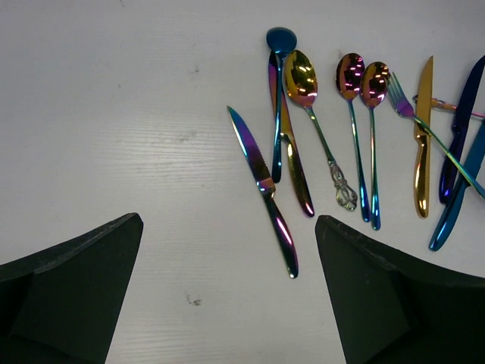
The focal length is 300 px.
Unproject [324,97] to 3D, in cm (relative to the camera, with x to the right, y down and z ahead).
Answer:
(10.8, -11.3, 37.5)

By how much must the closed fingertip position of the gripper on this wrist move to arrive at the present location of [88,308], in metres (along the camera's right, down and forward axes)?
(-0.045, 0.024, -0.051)

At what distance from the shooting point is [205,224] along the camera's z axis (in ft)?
1.109

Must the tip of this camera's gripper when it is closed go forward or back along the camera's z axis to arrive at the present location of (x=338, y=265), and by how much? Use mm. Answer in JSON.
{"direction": "back", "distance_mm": 33}

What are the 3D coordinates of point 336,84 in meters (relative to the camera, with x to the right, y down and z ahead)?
(0.123, -0.130, 0.372)

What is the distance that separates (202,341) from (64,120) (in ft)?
0.973

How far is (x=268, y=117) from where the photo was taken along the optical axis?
36.4cm

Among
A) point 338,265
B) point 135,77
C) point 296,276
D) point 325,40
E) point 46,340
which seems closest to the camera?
point 46,340

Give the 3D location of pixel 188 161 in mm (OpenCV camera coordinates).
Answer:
(-60, -29, 348)

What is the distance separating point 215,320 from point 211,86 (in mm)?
273

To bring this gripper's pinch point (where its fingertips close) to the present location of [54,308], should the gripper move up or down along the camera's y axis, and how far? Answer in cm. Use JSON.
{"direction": "down", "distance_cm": 1.7}

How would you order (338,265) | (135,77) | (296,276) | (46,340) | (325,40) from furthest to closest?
1. (325,40)
2. (135,77)
3. (296,276)
4. (338,265)
5. (46,340)

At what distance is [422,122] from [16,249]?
50.2cm

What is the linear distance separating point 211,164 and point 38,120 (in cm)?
20.8

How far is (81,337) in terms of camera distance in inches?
3.73

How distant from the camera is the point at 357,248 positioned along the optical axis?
9.8 cm

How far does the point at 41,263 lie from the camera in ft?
0.273

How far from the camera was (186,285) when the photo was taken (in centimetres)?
32.6

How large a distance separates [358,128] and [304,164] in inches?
3.44

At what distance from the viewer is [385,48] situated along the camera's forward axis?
39.4 centimetres

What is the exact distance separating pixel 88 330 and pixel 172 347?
0.817 feet

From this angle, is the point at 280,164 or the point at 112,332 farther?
the point at 280,164

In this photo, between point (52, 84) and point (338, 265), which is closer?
point (338, 265)

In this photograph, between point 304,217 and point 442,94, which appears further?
point 442,94

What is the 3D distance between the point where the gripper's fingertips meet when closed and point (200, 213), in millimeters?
195

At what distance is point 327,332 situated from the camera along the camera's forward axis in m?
0.330

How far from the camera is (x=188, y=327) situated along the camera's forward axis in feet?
1.047
